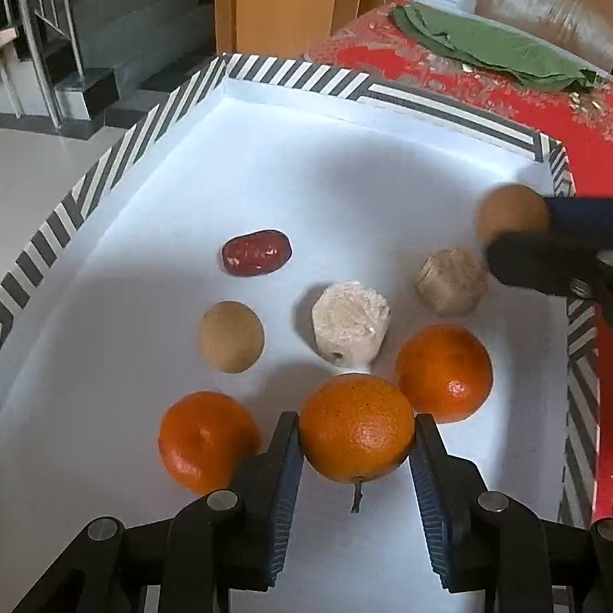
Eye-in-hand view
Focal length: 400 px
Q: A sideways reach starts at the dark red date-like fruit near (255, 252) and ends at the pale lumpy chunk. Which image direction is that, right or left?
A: right
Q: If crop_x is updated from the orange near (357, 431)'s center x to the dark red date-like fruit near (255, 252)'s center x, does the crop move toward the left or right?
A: left
